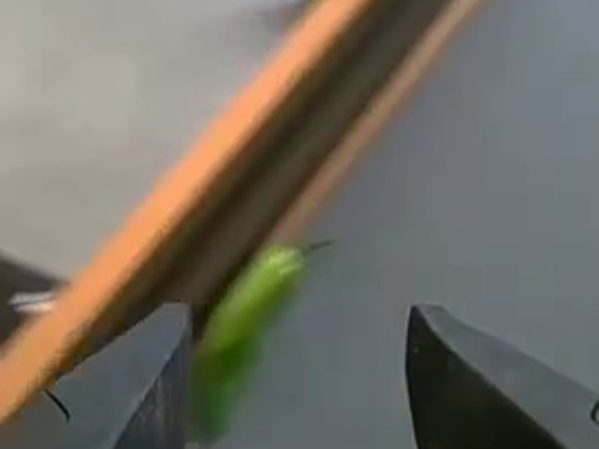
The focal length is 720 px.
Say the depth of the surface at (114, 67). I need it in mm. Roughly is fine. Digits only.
1094
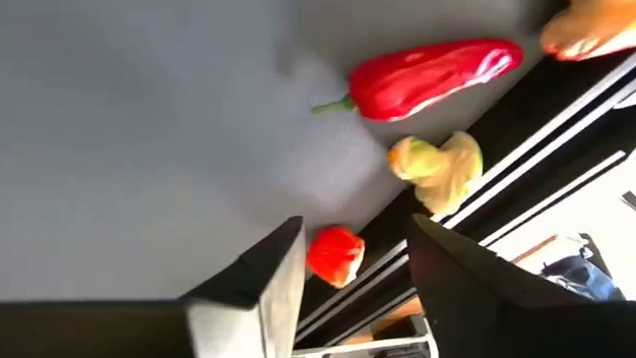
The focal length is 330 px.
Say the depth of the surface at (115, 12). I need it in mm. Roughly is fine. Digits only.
69
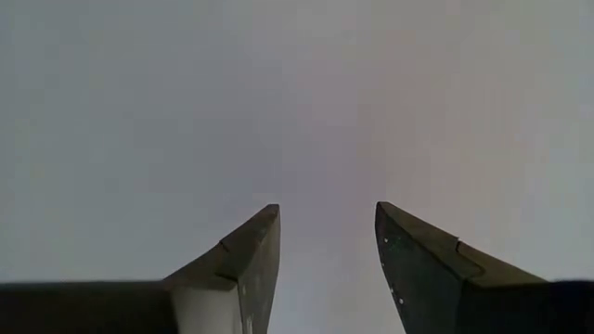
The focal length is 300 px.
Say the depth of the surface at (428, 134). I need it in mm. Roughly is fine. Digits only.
164
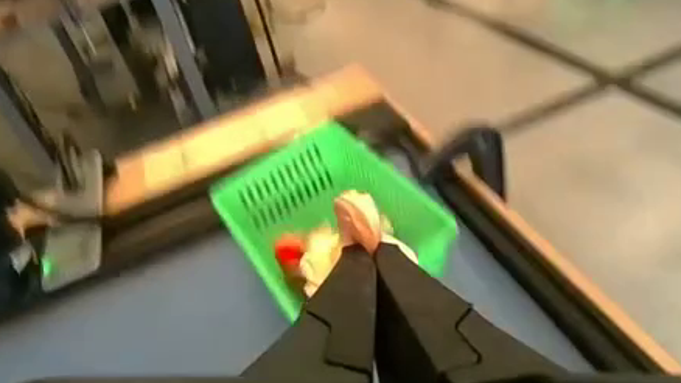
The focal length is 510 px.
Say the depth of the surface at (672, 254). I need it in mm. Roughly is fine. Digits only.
1263
